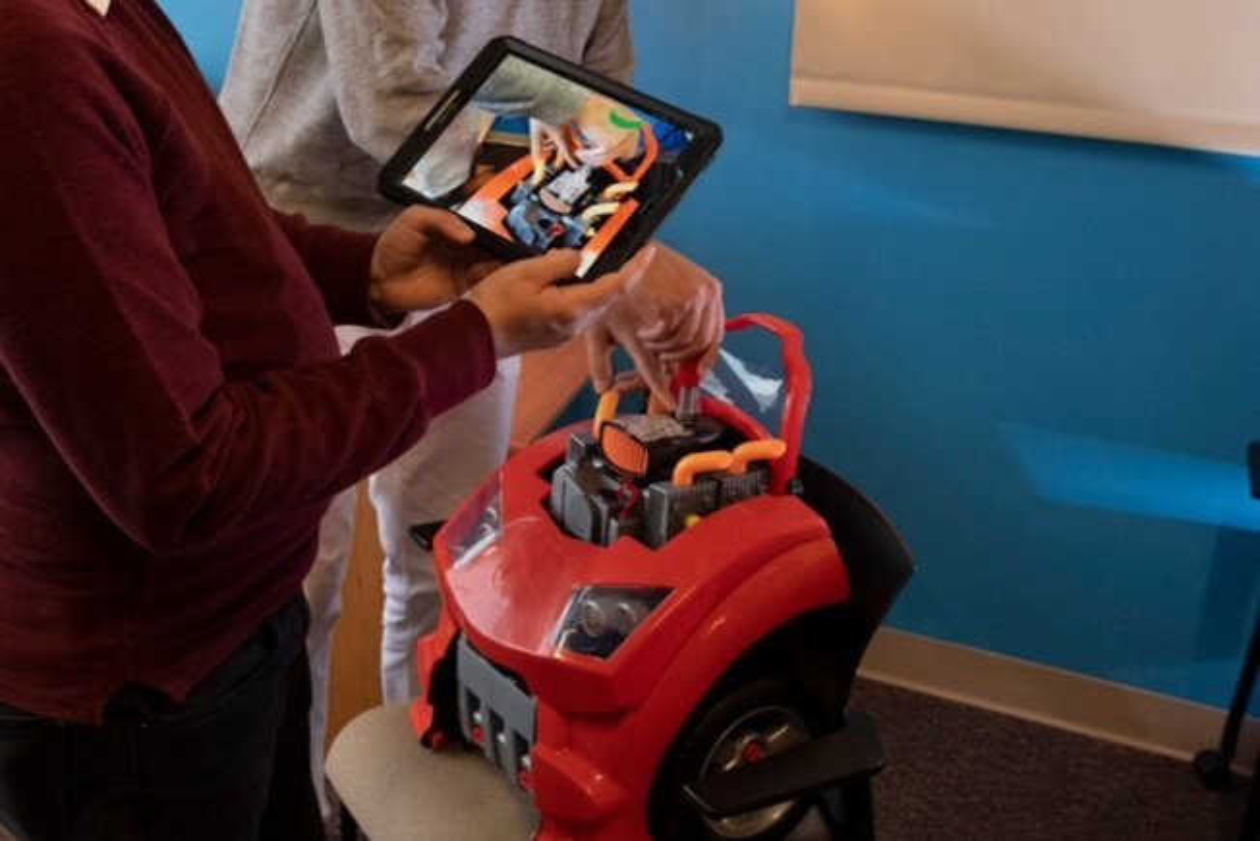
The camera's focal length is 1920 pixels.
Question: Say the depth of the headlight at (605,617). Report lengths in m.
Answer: 1.54 metres

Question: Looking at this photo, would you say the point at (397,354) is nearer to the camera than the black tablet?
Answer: Yes

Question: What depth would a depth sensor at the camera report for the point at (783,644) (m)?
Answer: 1.62 metres

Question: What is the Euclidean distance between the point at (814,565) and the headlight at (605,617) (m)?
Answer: 0.19 metres

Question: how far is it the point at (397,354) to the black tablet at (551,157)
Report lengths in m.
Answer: 0.31 metres

